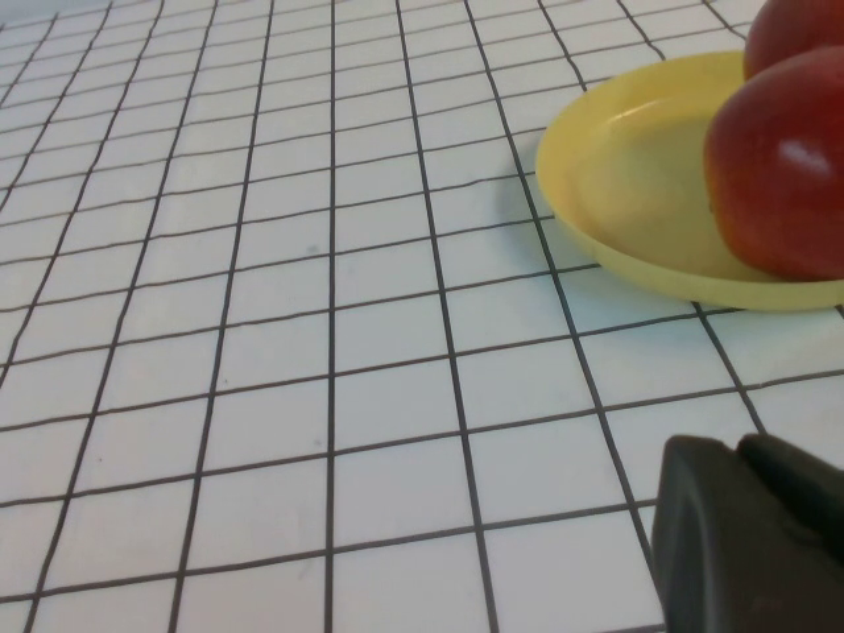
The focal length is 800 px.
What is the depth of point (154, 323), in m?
0.36
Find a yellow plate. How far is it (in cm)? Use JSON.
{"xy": [620, 161], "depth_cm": 38.9}
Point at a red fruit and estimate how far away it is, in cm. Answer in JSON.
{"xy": [774, 139], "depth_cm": 27.1}
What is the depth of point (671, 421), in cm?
27.6
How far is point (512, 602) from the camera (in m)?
0.24
